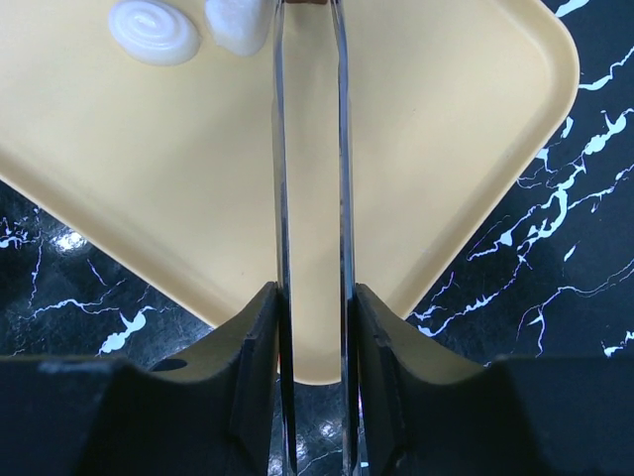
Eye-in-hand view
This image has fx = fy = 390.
Prompt: Should a centred tool travel away from or towards the left side of the frame to grab the white swirl at pixel (155, 32)?
(A) towards (B) away from
Response: (A)

Prompt: Is the white swirl at pixel (155, 32) lost if only the right half of the frame is kept?
(A) no (B) yes
Response: (B)

